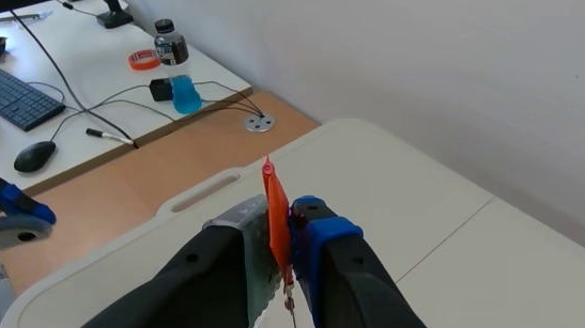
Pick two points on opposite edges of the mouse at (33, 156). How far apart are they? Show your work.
True span ≈ 9.4 cm
Opposite edges: (19, 171), (49, 141)
Apparent span = √((49 − 19)² + (171 − 141)²) = 42 px
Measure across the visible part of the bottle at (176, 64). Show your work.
True span ≈ 22.7 cm
Opposite edges: (162, 19), (192, 112)
Apparent span = √((192 − 162)² + (112 − 19)²) = 98 px
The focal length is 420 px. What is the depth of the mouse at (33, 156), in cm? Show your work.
Distance from the camera = focal length × true span ÷ apparent span = 420 × 9.4 ÷ 42 = 94.0 cm
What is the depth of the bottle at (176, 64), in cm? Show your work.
Distance from the camera = focal length × true span ÷ apparent span = 420 × 22.7 ÷ 98 = 97.3 cm
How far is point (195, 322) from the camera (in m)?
0.082
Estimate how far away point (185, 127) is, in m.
1.031
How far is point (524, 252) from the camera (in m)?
0.491
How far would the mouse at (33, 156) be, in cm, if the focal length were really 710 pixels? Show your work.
Distance from the camera = focal length × true span ÷ apparent span = 710 × 9.4 ÷ 42 = 158.9 cm
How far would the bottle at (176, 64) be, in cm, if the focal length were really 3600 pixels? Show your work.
Distance from the camera = focal length × true span ÷ apparent span = 3600 × 22.7 ÷ 98 = 833.9 cm
